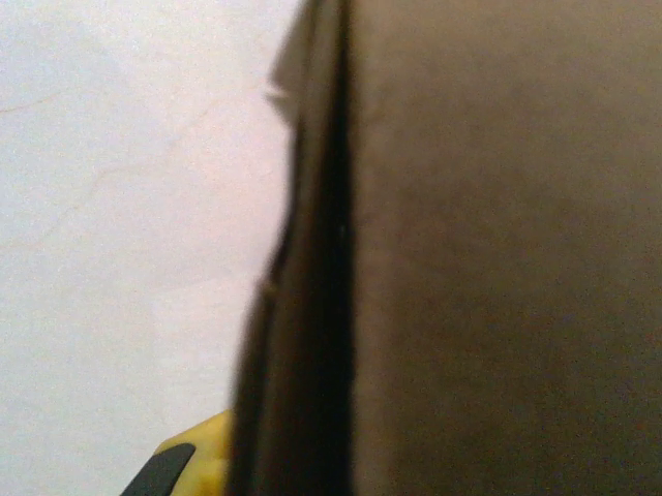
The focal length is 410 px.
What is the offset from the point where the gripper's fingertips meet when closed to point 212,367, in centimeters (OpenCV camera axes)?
(-5.2, 1.6, 7.9)

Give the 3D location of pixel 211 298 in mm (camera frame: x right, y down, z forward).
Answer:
(-53, 22, 179)

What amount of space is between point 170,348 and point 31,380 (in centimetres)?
6.0

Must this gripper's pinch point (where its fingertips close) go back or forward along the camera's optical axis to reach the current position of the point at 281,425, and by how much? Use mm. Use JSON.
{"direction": "back", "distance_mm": 22}

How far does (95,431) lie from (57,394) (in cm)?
2.3

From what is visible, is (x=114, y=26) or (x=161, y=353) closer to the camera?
(x=161, y=353)

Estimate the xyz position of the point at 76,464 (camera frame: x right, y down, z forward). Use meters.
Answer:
(-0.104, 0.089, 0.164)

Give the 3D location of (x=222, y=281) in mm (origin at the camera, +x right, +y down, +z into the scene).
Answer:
(-48, 15, 181)

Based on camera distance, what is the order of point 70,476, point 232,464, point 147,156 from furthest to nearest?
1. point 147,156
2. point 70,476
3. point 232,464

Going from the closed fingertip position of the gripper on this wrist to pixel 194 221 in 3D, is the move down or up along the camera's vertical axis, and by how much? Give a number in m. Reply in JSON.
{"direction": "up", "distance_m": 0.047}

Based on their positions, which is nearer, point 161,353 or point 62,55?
point 161,353

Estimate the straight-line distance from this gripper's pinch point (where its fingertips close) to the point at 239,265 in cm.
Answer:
10.3

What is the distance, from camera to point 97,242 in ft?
0.606

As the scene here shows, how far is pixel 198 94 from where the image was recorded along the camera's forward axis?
0.662 ft

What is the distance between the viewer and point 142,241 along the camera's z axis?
0.185 metres

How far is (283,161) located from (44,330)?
130 millimetres

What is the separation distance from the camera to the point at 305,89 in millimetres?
208

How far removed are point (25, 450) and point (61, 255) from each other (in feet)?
0.267

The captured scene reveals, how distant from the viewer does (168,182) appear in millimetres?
191

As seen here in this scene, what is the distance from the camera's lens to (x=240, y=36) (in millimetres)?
209

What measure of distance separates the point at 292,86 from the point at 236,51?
3.5 centimetres

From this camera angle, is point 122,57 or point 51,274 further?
point 122,57

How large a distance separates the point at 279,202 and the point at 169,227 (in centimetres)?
5.2

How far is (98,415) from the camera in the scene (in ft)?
0.552

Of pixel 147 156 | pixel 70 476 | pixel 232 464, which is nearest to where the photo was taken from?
pixel 232 464

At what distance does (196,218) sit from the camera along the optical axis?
187 millimetres

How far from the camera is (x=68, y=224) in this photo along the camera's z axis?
0.613 feet
